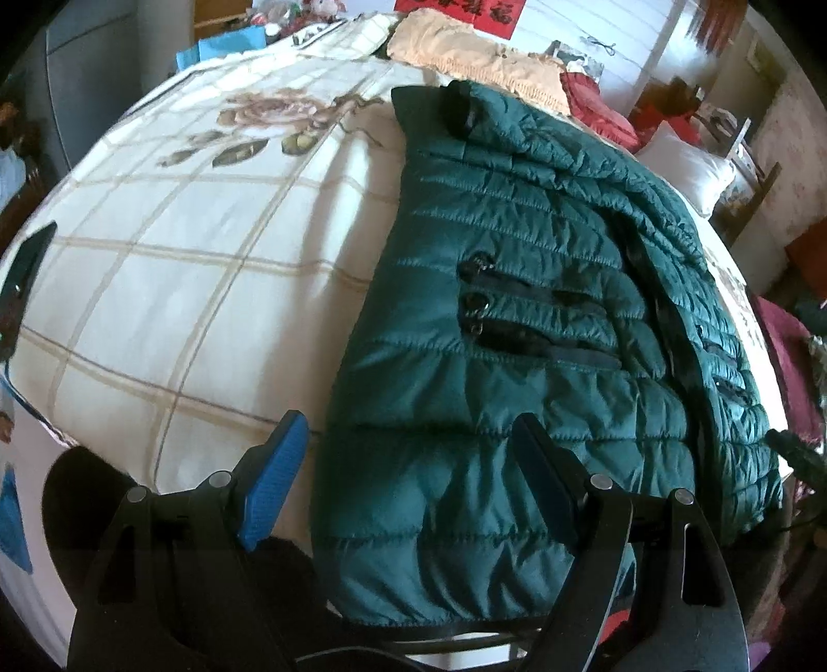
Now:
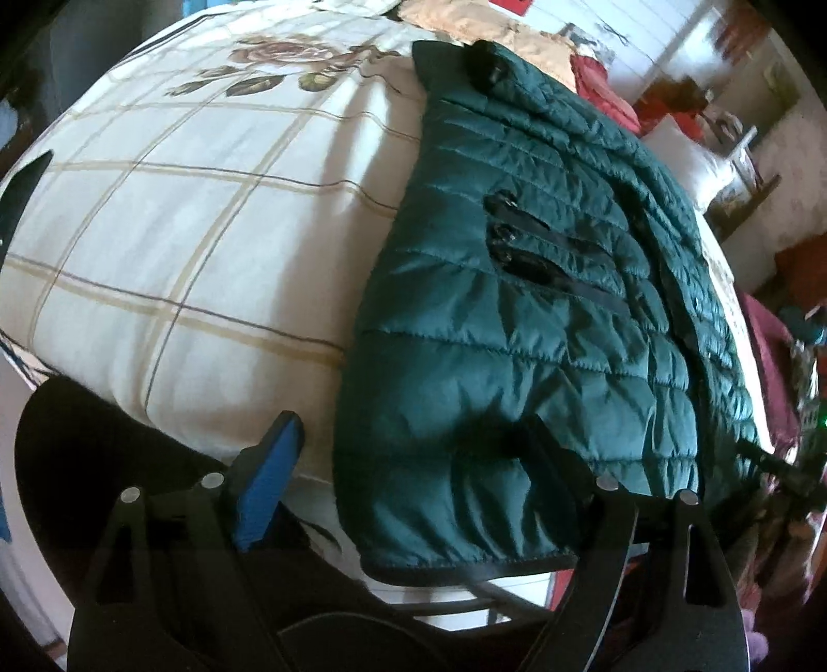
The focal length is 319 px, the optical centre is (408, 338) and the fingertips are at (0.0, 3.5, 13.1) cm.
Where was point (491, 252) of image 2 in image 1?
[462, 327]
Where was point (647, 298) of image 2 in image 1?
[641, 342]
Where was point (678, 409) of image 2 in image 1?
[671, 463]
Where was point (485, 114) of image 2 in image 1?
[464, 162]
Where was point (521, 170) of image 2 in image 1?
[501, 223]
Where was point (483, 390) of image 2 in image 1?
[445, 477]
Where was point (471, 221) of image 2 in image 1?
[441, 295]
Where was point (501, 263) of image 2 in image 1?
[473, 337]
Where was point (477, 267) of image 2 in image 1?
[445, 347]
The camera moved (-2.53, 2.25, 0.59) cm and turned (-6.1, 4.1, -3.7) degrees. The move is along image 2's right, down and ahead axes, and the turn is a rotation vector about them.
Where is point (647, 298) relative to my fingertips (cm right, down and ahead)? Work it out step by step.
Same point in image 1: (641, 342)
Lens distortion: too large to triangulate
Estimated depth ≈ 17.7 cm
Right of the camera ≈ 16.9 cm
Down from the camera ≈ -2.9 cm
From the fingertips = (right, down, depth) − fingertips = (16.9, -2.9, 17.7) − (0.0, 3.5, 13.1) = (16.9, -6.4, 4.6) cm
Between the fingers? no
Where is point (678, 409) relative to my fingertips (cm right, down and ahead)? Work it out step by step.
Same point in image 1: (671, 463)
Lens distortion: too large to triangulate
Estimated depth ≈ 13.6 cm
Right of the camera ≈ 16.1 cm
Down from the camera ≈ 4.2 cm
From the fingertips = (right, down, depth) − fingertips = (16.1, 4.2, 13.6) − (0.0, 3.5, 13.1) = (16.1, 0.7, 0.5) cm
Between the fingers? no
